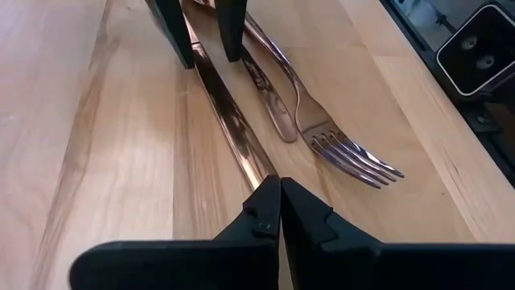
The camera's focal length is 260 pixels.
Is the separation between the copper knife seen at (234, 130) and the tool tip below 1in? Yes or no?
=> No.
